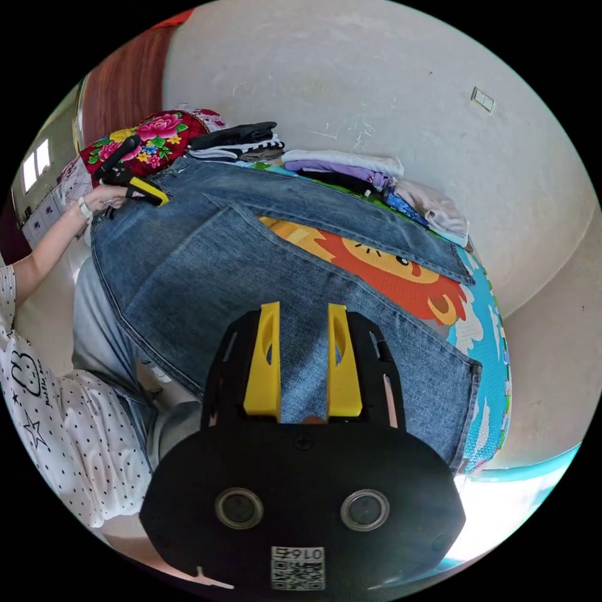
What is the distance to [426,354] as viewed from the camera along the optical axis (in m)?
0.232

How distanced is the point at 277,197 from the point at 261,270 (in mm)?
272

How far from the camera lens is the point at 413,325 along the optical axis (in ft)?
0.844

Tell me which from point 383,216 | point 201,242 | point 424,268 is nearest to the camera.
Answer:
point 201,242

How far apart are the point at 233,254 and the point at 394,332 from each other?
290 millimetres

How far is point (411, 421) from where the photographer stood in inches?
7.00

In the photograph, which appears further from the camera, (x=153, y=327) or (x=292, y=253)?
(x=292, y=253)

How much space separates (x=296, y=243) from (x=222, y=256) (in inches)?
5.58

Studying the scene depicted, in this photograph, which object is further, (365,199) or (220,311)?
(365,199)

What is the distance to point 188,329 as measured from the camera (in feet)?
0.669

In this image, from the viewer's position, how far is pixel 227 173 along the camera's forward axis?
50.3 centimetres

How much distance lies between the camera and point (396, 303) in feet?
0.912

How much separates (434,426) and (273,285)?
320 mm

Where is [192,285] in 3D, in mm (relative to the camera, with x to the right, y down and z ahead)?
(-169, -30, 238)

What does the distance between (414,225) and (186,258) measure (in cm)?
62.0

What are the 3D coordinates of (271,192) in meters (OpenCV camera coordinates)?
(-0.088, -0.311, 0.426)

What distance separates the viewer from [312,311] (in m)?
0.246

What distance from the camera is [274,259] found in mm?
291

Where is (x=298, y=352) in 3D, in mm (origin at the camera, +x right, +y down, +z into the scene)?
(-6, 57, 211)

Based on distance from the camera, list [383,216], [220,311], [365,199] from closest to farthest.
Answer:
[220,311] < [383,216] < [365,199]

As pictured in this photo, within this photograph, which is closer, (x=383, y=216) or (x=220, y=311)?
(x=220, y=311)

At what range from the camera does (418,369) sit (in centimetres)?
21.7

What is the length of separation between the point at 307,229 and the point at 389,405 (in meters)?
0.371
